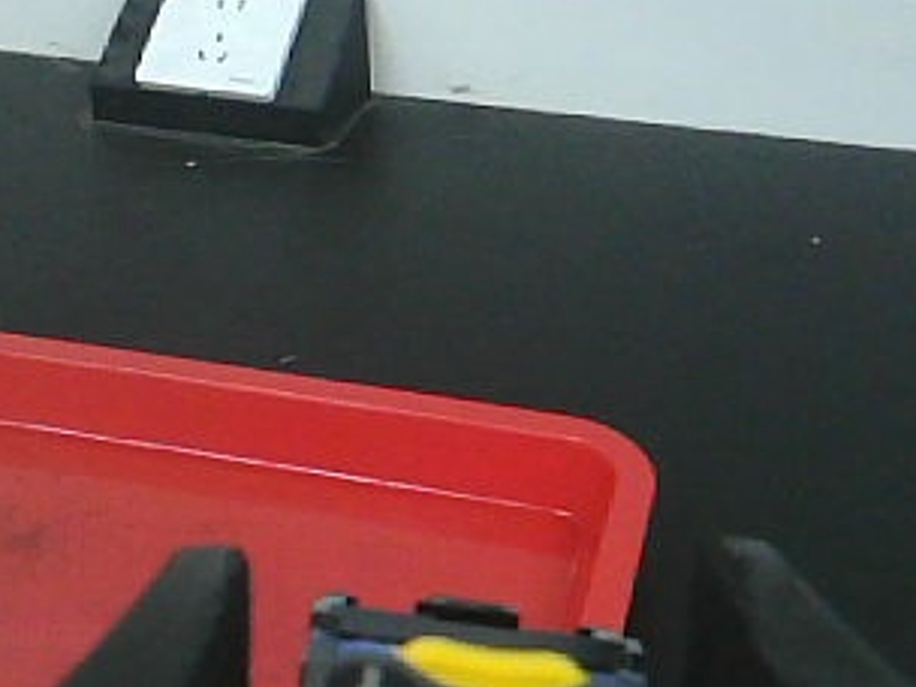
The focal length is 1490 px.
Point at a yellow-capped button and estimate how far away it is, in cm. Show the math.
Pixel: (507, 676)
Endpoints: (404, 661), (586, 682)
Size in pixels = √((586 - 404)² + (682 - 661)²) = 183 px
True size ≈ 1.4 cm
Distance from the camera = focal length × true size / size in pixels = 1490 × 1.4 / 183 = 11.4 cm
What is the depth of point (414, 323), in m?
0.69
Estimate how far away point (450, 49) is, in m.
0.92
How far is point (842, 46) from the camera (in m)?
0.85
